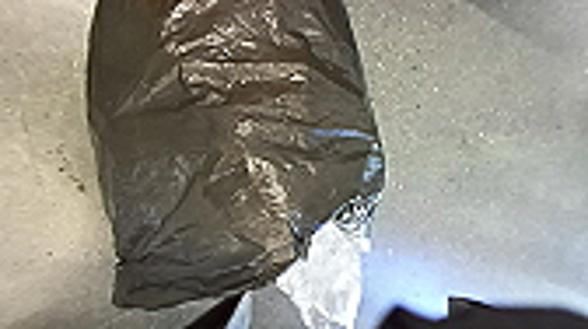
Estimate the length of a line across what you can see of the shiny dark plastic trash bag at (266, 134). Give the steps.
True size ≈ 22.7 cm
Edges: (99, 158), (373, 119)
Apparent size = √((373 - 99)² + (158 - 119)²) = 277 px
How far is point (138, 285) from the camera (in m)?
0.259
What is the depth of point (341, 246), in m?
0.282
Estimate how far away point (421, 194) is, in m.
0.636
